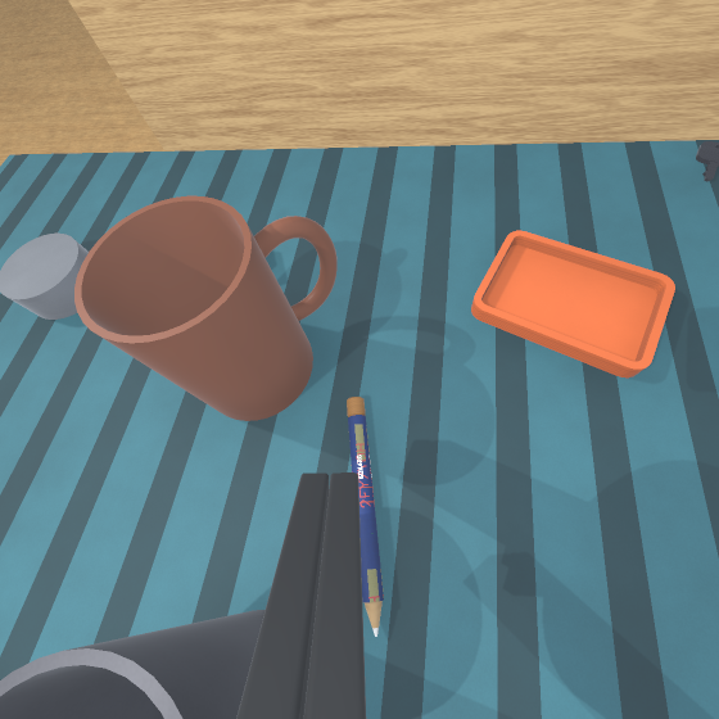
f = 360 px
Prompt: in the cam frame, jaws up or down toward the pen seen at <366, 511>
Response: Camera frame says down.

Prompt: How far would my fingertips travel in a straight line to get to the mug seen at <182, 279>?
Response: About 5.6 inches.

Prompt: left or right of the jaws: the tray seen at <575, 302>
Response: Right, that's it.

